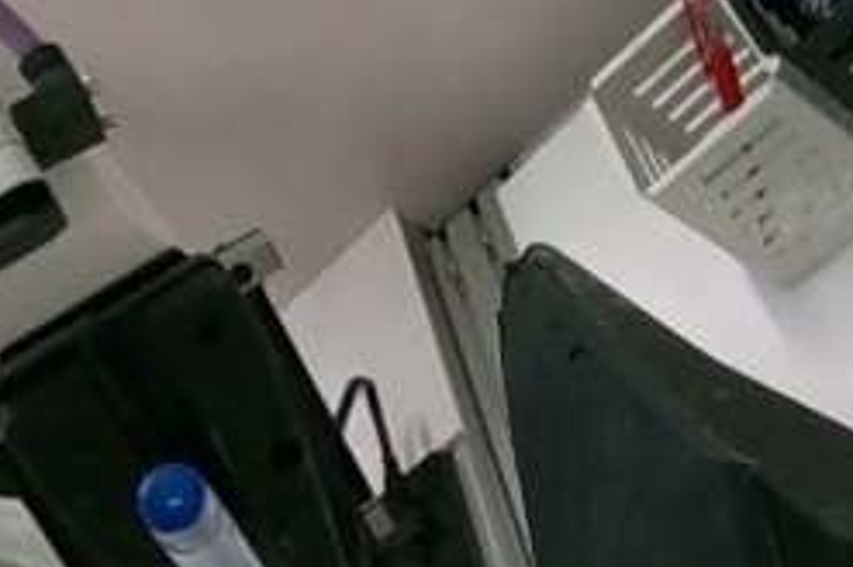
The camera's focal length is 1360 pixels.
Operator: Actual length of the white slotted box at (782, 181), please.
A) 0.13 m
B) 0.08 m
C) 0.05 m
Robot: A
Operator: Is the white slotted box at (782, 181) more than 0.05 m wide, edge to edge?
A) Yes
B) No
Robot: A
